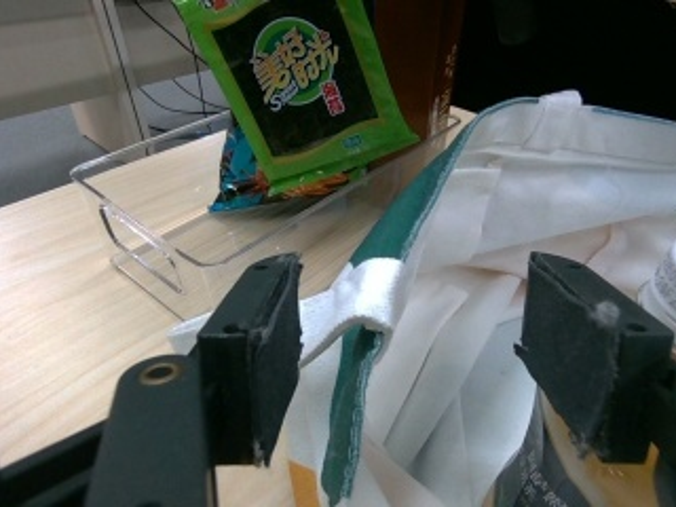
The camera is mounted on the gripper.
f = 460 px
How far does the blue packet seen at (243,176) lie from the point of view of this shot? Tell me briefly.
Close to 368 mm.

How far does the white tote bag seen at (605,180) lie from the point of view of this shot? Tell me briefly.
Close to 258 mm.

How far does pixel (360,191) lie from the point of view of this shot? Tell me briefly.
Close to 336 mm.

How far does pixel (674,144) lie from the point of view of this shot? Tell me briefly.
Close to 253 mm.

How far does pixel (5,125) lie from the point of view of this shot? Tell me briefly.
Close to 2036 mm.

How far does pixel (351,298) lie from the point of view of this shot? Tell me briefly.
Close to 128 mm.

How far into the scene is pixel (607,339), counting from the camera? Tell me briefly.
Approximately 70 mm.

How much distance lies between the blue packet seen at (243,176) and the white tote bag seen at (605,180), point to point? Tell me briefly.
Approximately 256 mm.

